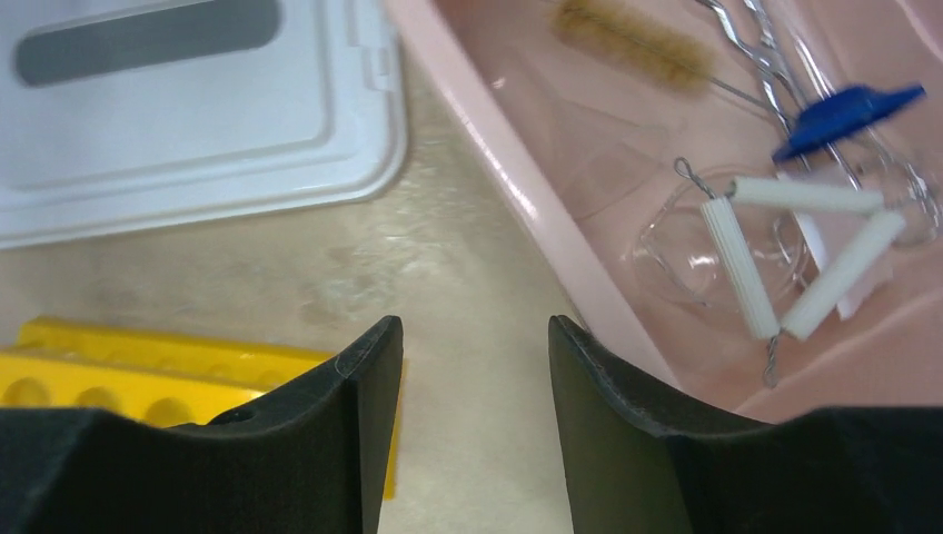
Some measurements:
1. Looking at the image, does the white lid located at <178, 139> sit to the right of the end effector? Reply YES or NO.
NO
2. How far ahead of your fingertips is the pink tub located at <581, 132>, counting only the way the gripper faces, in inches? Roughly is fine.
Around 5 in to go.
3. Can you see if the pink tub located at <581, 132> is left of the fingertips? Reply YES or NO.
NO
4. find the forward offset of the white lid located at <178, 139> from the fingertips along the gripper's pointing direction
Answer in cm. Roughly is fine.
15 cm in the pointing direction.
